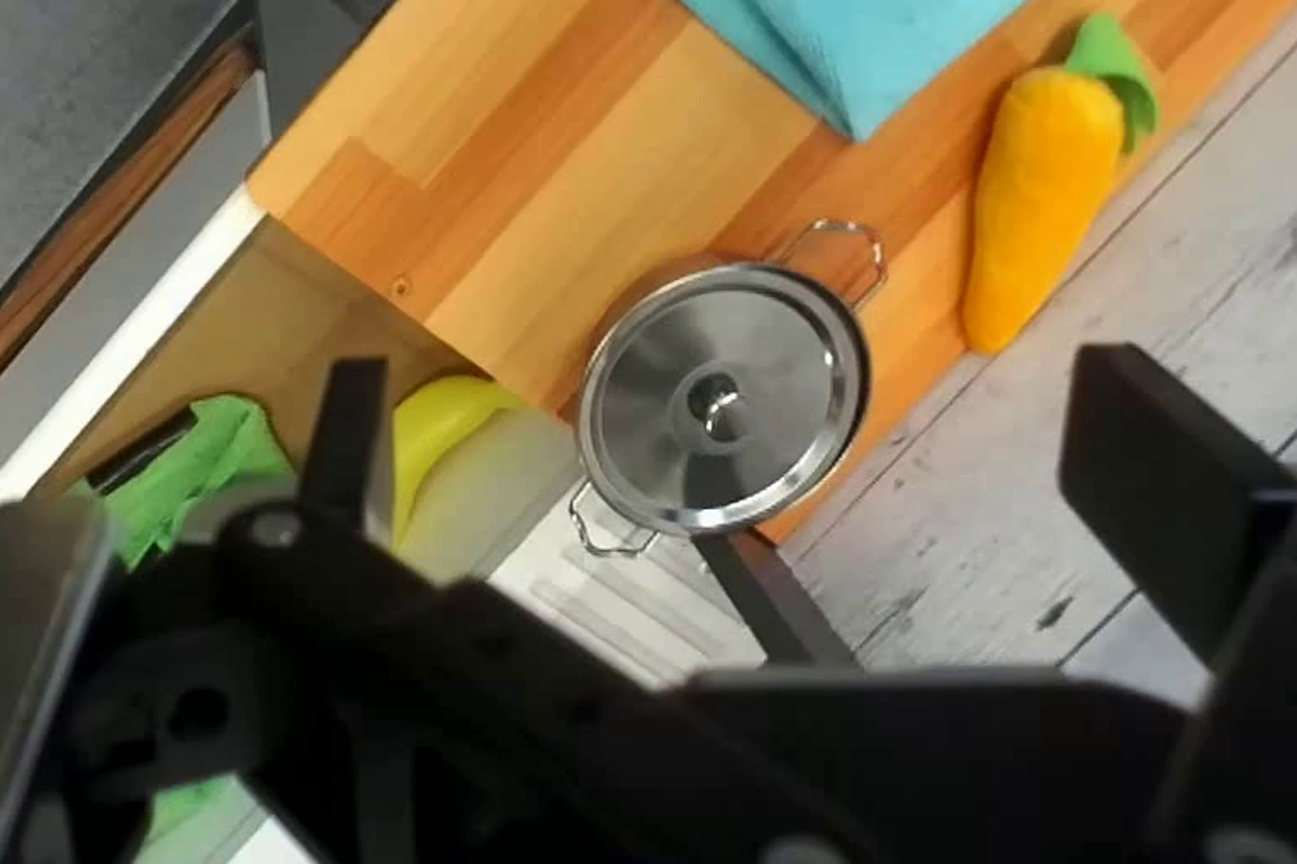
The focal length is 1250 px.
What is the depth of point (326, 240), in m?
0.402
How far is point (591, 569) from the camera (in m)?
0.467
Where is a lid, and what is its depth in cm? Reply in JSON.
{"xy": [724, 374], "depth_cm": 42.0}
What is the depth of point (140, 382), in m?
0.491
